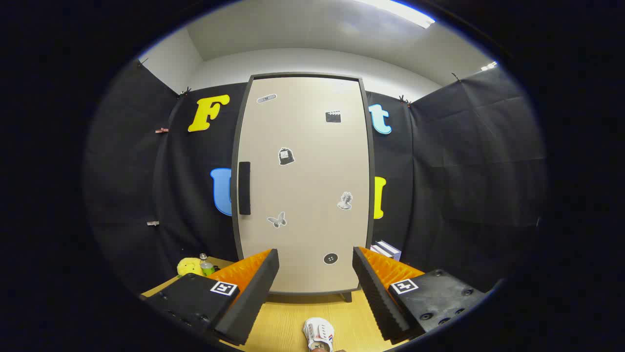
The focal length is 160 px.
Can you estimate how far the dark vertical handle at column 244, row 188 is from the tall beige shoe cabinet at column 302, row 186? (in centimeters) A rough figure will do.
14

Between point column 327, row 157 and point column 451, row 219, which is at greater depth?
point column 451, row 219

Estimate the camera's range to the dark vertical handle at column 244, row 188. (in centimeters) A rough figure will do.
36

